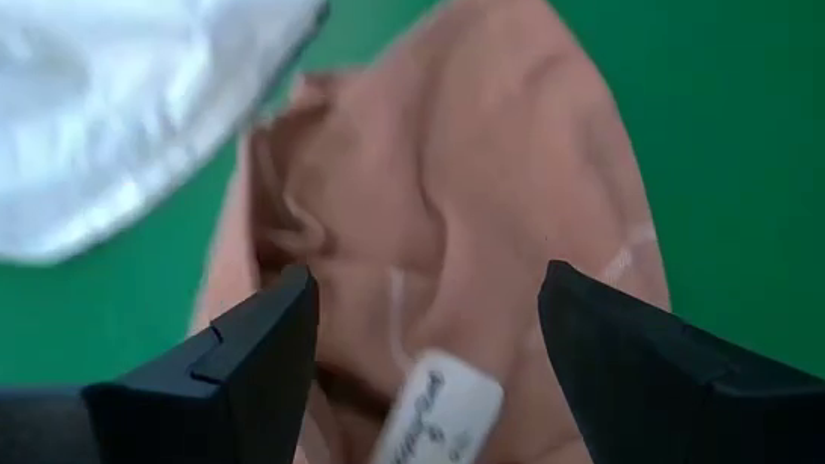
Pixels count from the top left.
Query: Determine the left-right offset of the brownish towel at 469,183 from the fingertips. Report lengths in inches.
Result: Should be 1.1 inches to the right.
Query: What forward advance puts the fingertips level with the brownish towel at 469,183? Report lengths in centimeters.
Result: I'd say 10.8 centimeters.
